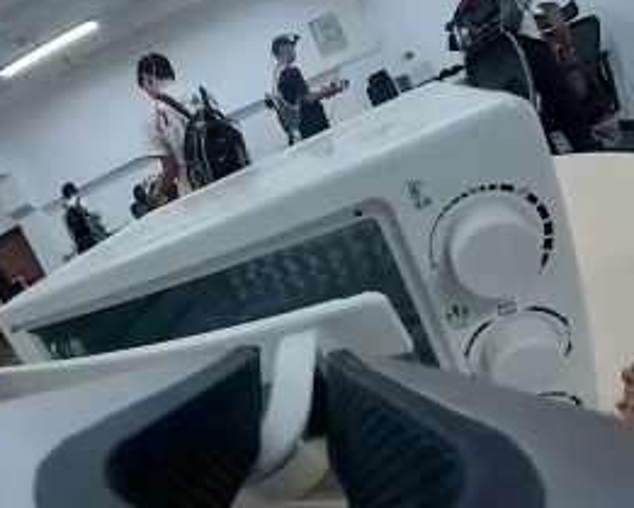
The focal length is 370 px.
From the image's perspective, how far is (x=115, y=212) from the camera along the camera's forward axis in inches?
171.49

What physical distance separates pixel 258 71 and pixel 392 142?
4740 mm

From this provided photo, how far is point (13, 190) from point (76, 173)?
1.002 metres

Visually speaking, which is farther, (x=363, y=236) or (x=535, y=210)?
(x=363, y=236)

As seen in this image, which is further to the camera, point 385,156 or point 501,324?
point 501,324

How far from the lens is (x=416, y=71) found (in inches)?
123.72

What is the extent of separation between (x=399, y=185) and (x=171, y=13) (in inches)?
201.08

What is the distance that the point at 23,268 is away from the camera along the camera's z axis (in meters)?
4.121

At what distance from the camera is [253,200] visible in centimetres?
17.5

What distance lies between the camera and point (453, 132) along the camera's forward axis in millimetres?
137

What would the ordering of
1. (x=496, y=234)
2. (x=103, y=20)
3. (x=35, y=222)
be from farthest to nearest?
(x=35, y=222), (x=103, y=20), (x=496, y=234)

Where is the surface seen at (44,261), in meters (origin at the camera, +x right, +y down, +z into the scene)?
(-3.655, 0.245, 4.314)

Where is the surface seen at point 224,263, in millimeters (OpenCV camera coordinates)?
(-48, 6, 190)

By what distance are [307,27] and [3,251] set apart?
5083 millimetres

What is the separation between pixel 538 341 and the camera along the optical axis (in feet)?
0.538

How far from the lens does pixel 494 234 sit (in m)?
0.140

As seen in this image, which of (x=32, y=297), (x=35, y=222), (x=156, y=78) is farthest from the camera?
(x=35, y=222)

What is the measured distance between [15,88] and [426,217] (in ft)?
18.843

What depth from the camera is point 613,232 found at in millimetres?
423

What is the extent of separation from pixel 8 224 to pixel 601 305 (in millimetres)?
5974

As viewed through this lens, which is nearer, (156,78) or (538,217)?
(538,217)

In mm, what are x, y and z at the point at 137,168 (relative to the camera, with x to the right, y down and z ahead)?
(-2300, -1024, 4283)

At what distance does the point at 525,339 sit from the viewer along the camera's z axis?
0.542 ft
